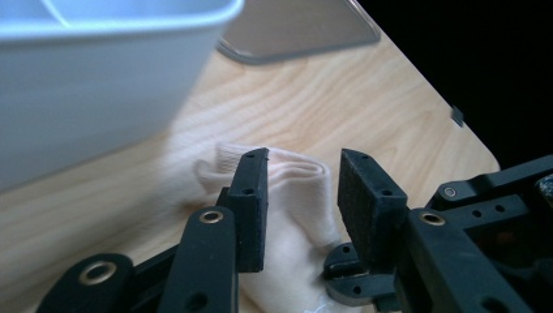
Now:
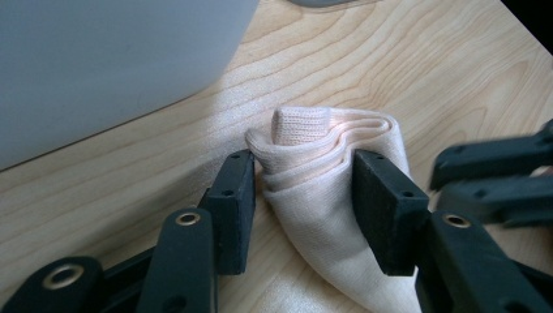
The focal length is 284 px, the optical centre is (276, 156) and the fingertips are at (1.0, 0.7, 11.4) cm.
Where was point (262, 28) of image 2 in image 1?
[209, 82]
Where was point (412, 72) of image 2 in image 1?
[336, 119]
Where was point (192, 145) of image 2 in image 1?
[145, 180]
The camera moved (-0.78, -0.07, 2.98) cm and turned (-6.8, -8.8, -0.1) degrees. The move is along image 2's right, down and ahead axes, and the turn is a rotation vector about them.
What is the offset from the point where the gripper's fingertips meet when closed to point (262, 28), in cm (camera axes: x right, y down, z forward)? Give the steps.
Same point in image 1: (209, 82)
Lens distortion: small
Without the rotation = (209, 82) rotated by (6.8, 8.8, 0.1) degrees = (252, 47)
Shift in y = 47 - 28 = 19 px
Pixels from centre = 47 - 156 = -109 px
Depth = (focal length * move down - pixels from centre * move ahead) / shift = (284 * (-0.07) - (-109) * 2.98) / 19 = (-19.88 - (-324.82)) / 19 = 304.94 / 19 = 16.0 cm
Right of the camera = (x - centre x) * depth / focal length = (262 - 276) * 16.0 / 284 = -0.8 cm
Down from the camera = (y - centre y) * depth / focal length = (28 - 156) * 16.0 / 284 = -7.2 cm
Offset = (right, down, depth) - fingertips = (-0.8, -7.2, 16.0) - (1.0, 0.7, 11.4) = (-1.8, -7.9, 4.6) cm
Between the fingers? no
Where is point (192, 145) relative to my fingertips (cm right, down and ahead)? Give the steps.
Same point in image 1: (145, 180)
Lens distortion: small
Without the rotation = (145, 180) rotated by (6.8, 8.8, 0.1) degrees = (195, 146)
Shift in x = 195 - 192 = 3 px, too small to triangulate
Depth ~ 11.0 cm
Right of the camera = (x - centre x) * depth / focal length = (192 - 276) * 11.0 / 284 = -3.3 cm
Down from the camera = (y - centre y) * depth / focal length = (145 - 156) * 11.0 / 284 = -0.4 cm
Offset = (right, down, depth) - fingertips = (-3.3, -0.4, 11.0) - (1.0, 0.7, 11.4) = (-4.3, -1.1, -0.4) cm
Between the fingers? maybe
